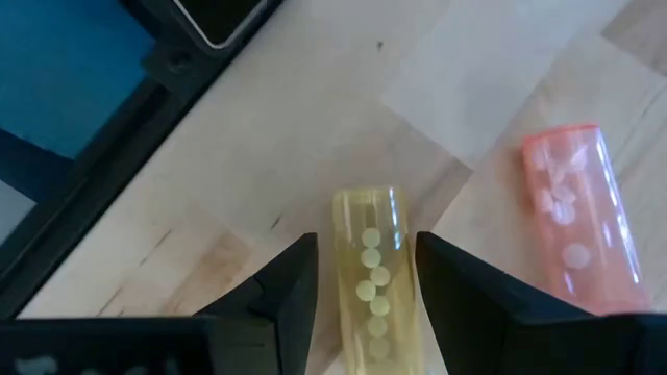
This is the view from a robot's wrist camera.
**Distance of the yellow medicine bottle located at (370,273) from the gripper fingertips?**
10 mm from the fingertips.

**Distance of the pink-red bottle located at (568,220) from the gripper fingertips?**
68 mm from the fingertips.

